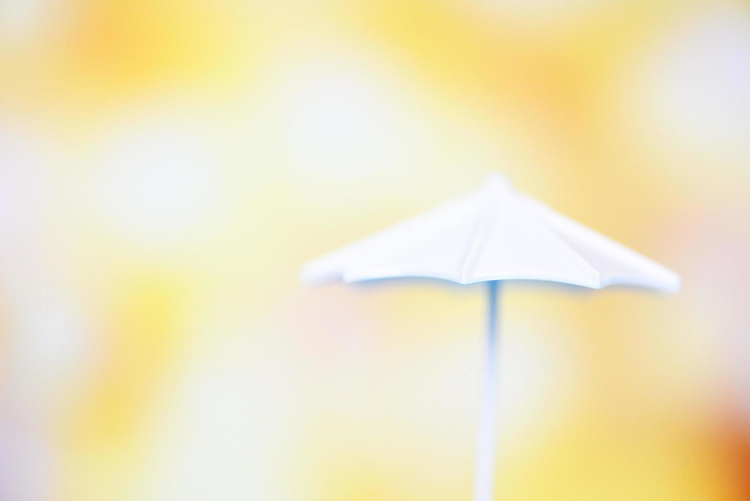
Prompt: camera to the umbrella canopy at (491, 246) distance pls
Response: ~9.9 cm.

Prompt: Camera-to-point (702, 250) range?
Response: ~14.1 cm.

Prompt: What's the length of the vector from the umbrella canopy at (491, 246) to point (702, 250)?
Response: ~6.2 cm.

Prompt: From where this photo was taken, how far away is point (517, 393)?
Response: ~13.8 cm.

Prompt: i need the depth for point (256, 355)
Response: ~13.5 cm.

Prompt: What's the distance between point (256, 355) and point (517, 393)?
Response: ~4.7 cm.

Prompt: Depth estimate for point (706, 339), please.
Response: ~13.9 cm.

